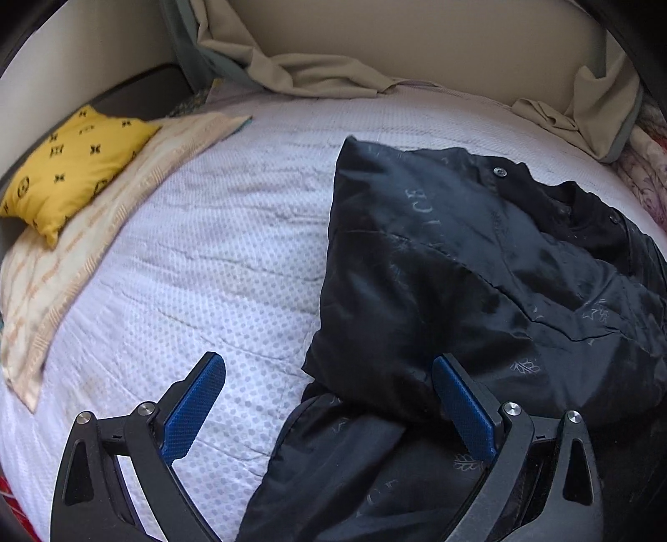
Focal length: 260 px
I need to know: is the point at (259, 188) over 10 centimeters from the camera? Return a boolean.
True
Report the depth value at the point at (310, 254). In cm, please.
Approx. 21.8 centimeters.
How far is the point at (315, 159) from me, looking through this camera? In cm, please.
Approx. 30.5 centimeters.
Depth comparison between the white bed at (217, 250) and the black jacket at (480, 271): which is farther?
The white bed.
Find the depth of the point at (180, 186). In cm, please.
Approx. 32.5 centimeters.
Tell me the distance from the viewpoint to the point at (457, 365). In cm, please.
Approx. 9.1 centimeters.
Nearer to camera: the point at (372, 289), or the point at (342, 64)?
The point at (372, 289).
